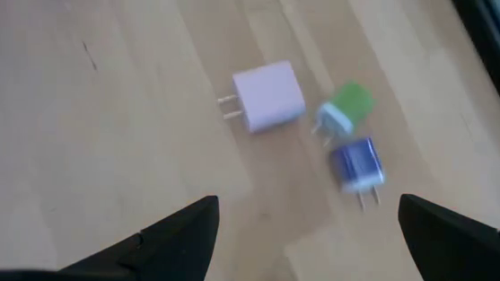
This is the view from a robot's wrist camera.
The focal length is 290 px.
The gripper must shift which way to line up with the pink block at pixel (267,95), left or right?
left
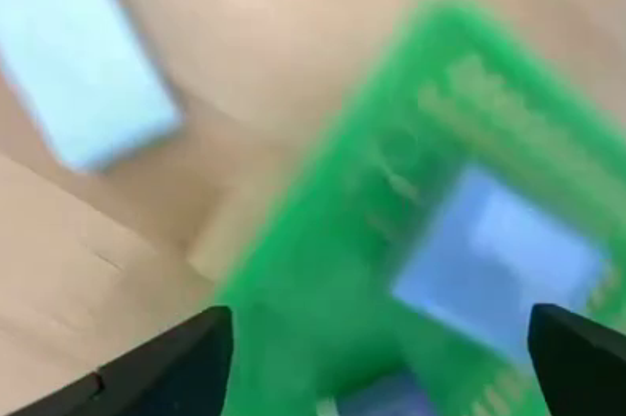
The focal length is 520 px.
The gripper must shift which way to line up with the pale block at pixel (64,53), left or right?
left
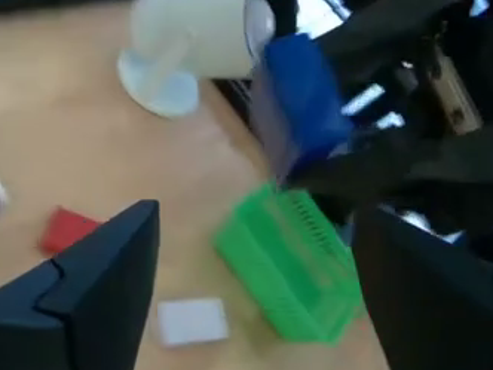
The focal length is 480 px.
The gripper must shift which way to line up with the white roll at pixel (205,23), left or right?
left
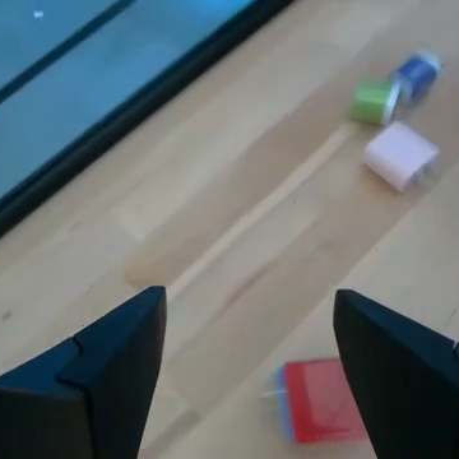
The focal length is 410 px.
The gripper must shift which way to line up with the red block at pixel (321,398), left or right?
right
